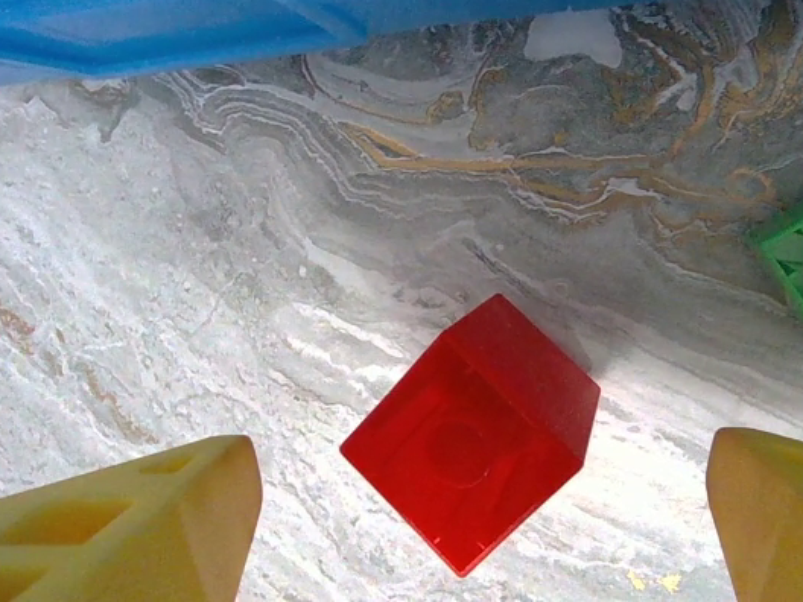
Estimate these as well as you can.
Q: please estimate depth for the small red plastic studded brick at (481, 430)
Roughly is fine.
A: approximately 10 cm
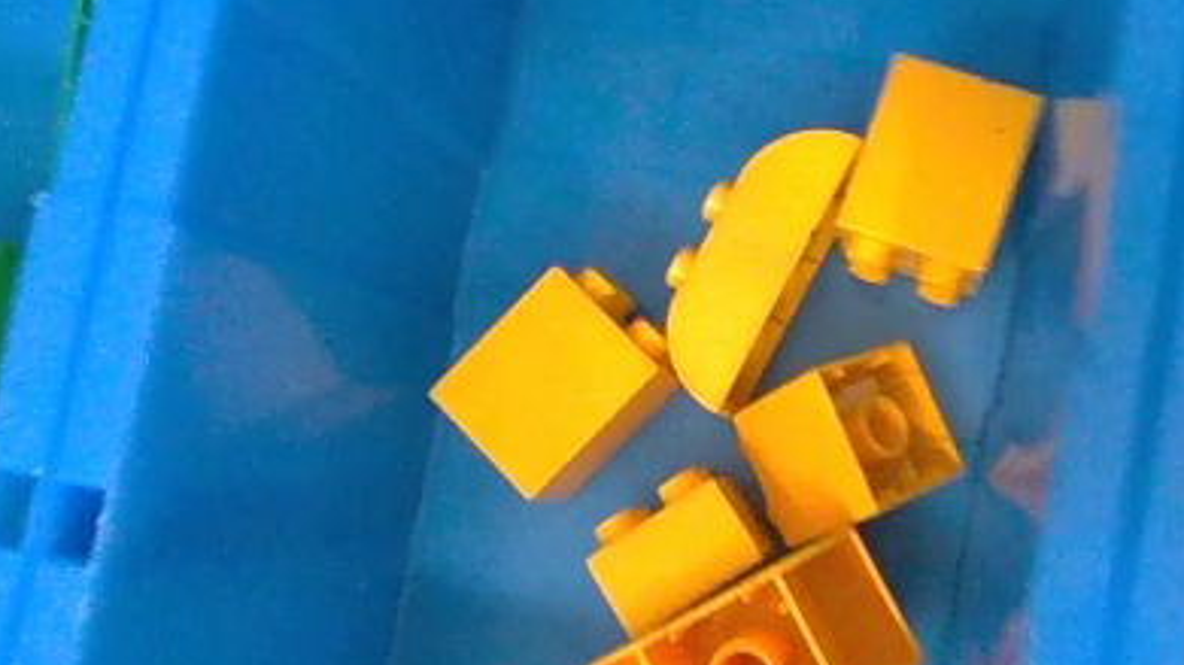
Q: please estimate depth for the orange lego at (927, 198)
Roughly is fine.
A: approximately 24 cm
